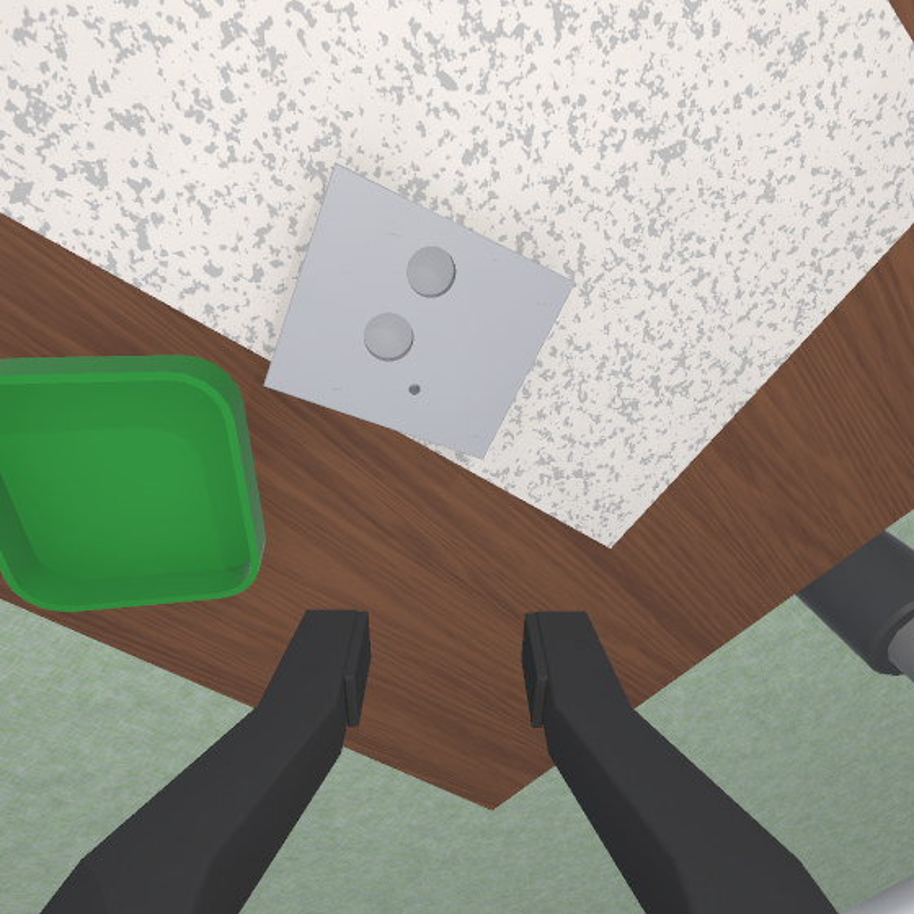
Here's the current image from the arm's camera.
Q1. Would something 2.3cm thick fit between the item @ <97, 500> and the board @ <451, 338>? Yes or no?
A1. no

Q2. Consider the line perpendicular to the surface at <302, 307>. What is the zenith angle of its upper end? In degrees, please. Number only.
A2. 0

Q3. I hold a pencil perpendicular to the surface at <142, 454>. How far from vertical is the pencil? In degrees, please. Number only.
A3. 0

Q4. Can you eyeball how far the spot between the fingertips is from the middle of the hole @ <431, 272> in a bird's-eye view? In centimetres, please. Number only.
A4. 4.5

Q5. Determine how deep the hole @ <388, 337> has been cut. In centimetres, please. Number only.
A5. 0.5

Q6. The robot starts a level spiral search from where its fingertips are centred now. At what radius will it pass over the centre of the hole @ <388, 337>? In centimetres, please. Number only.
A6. 1.5

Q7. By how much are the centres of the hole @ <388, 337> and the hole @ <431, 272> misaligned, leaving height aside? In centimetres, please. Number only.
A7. 3.2

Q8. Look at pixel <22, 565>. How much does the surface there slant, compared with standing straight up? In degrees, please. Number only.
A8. 0

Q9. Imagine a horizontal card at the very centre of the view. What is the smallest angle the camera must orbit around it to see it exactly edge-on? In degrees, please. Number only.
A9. 60

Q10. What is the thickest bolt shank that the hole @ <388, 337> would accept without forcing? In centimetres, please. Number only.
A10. 2.1

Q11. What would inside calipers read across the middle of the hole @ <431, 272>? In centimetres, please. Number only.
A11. 2.0

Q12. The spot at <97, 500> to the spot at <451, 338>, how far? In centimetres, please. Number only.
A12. 18.4

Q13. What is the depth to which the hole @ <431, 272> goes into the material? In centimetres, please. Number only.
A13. 0.6

